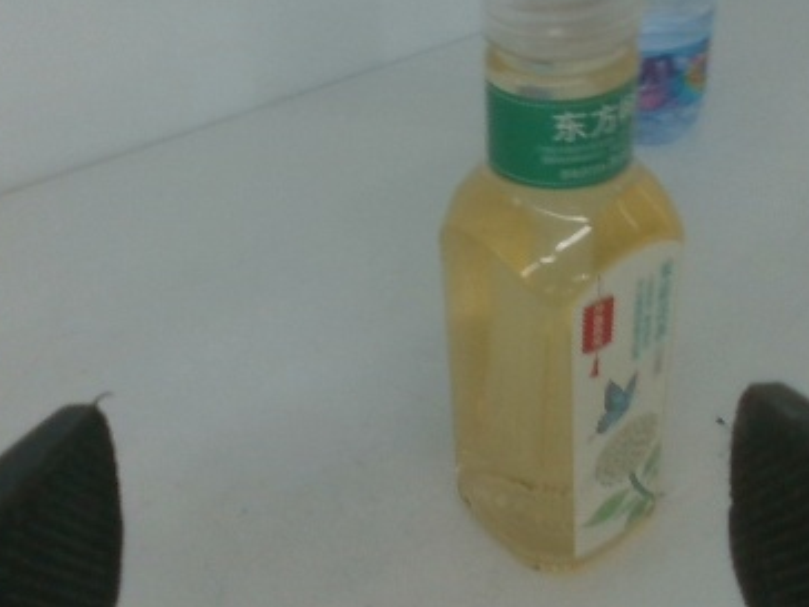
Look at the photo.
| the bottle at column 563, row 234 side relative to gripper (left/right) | right |
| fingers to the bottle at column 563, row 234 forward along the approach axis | 13.9 cm |
